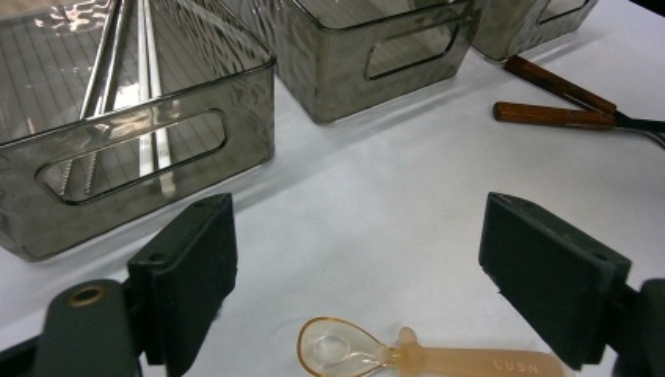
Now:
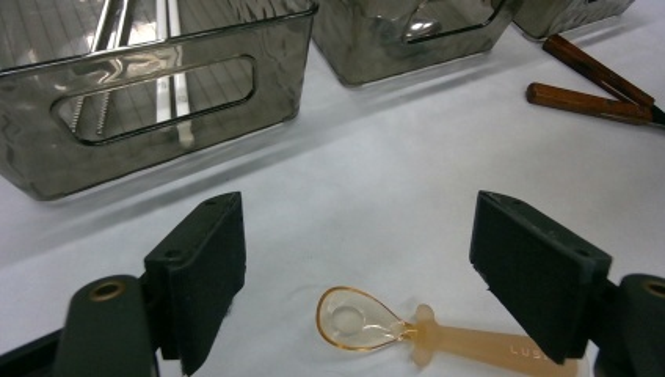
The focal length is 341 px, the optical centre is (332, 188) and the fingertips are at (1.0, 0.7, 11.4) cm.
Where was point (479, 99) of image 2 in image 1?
[447, 123]
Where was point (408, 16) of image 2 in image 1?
[366, 56]
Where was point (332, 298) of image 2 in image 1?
[313, 329]
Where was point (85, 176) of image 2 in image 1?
[74, 234]
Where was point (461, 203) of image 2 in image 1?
[438, 224]
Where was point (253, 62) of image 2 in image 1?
[221, 114]
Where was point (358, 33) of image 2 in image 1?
[321, 76]
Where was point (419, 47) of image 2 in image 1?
[383, 82]
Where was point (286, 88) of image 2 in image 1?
[261, 132]
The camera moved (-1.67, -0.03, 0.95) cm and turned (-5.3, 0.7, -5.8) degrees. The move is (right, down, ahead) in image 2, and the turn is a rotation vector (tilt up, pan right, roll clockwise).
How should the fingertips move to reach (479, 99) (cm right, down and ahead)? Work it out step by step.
Match in image 1: (447, 123)
Lens distortion: small
Without the rotation = (447, 123) rotated by (5.3, -0.7, 5.8) degrees = (452, 102)
Parallax in x = 452 - 479 = -27 px
Pixels from centre = 452 - 332 = 120 px
Depth = (focal length × move right - pixels from centre × move ahead) / parallax = (341 × (-1.67) - 120 × 0.95) / (-27) = (-569.47 - 114) / (-27) = -683.47 / (-27) = 25.3 cm
Right of the camera = (x - centre x) × depth / focal length = (479 - 332) × 25.3 / 341 = 10.9 cm
Down from the camera = (y - centre y) × depth / focal length = (99 - 188) × 25.3 / 341 = -6.6 cm
From the fingertips = (right, down, depth) - fingertips = (10.9, -6.6, 25.3) - (1.0, 0.7, 11.4) = (9.9, -7.3, 13.9) cm
Between the fingers? no
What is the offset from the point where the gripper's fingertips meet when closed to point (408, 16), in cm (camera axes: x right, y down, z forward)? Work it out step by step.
Match in image 1: (366, 56)
Lens distortion: small
Without the rotation = (366, 56) rotated by (5.3, -0.7, 5.8) degrees = (378, 23)
Parallax in x = 378 - 408 = -30 px
Pixels from centre = 378 - 332 = 46 px
Depth = (focal length × move right - pixels from centre × move ahead) / parallax = (341 × (-1.67) - 46 × 0.95) / (-30) = (-569.47 - 43.7) / (-30) = -613.17 / (-30) = 20.4 cm
Right of the camera = (x - centre x) × depth / focal length = (408 - 332) × 20.4 / 341 = 4.5 cm
Down from the camera = (y - centre y) × depth / focal length = (16 - 188) × 20.4 / 341 = -10.3 cm
From the fingertips = (right, down, depth) - fingertips = (4.5, -10.3, 20.4) - (1.0, 0.7, 11.4) = (3.5, -11.0, 9.0) cm
Between the fingers? no
